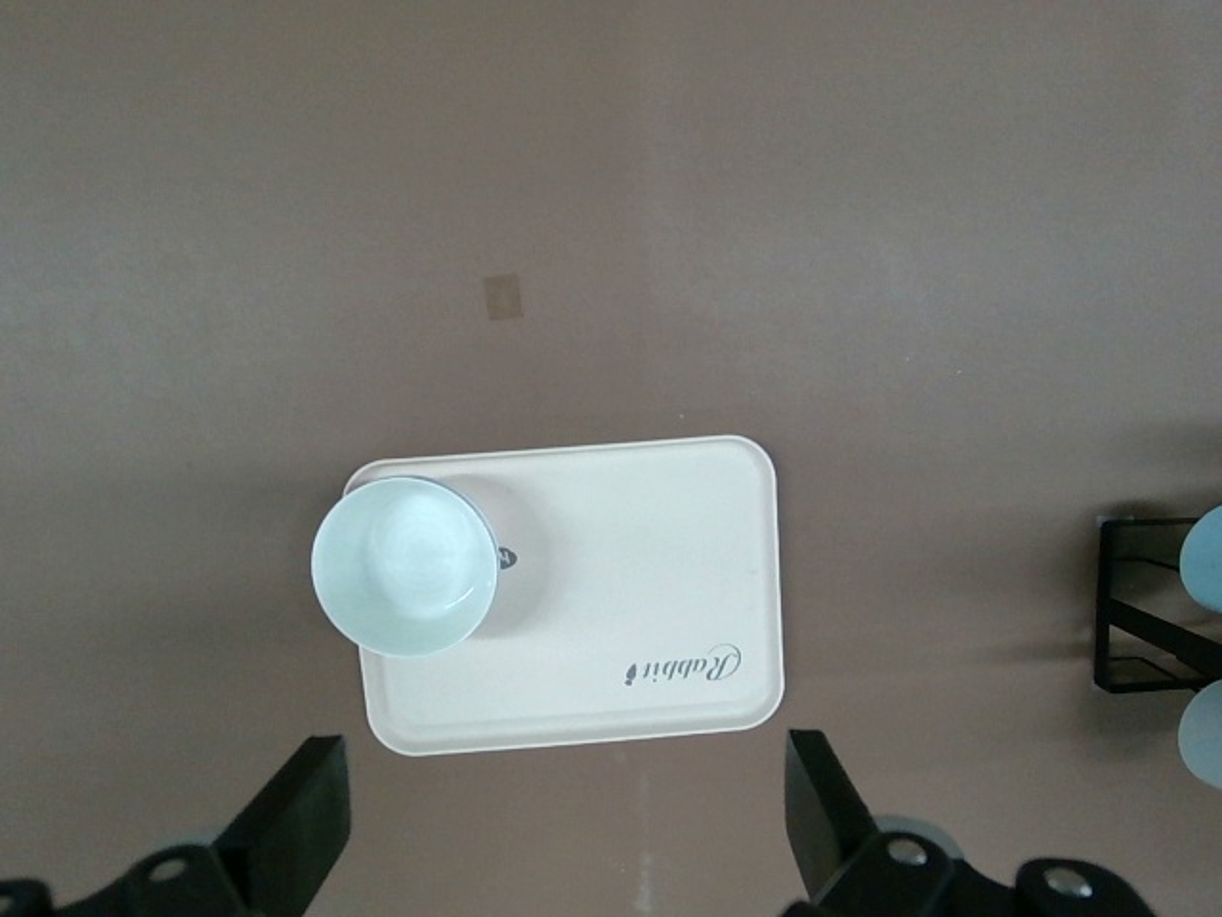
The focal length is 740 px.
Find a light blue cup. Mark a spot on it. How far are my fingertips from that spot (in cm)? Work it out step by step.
Where the fingertips would meet: pixel (570, 746), depth ≈ 16.4 cm
Light blue cup: pixel (405, 562), depth ≈ 51.8 cm
Forward = object depth − fingertip depth = 51.8 − 16.4 = 35.4 cm
Right of the fingertips ≈ -13.8 cm
Down from the fingertips ≈ 0.5 cm
Straight-line distance = √(forward² + right² + down²) = √(35.4² + (-13.8)² + 0.5²) = 38.0 cm
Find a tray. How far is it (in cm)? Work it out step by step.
Position in the image: (634, 621)
Edge pixels: (558, 449), (579, 741)
Size in the image = √((579 − 558)² + (741 − 449)²) = 293 px
Real size ≈ 22.1 cm
Depth = focal length × real size / size in the image = 740 × 22.1 / 293 = 55.8 cm
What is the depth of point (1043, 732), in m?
0.569
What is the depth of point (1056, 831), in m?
0.580
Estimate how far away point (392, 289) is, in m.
0.511
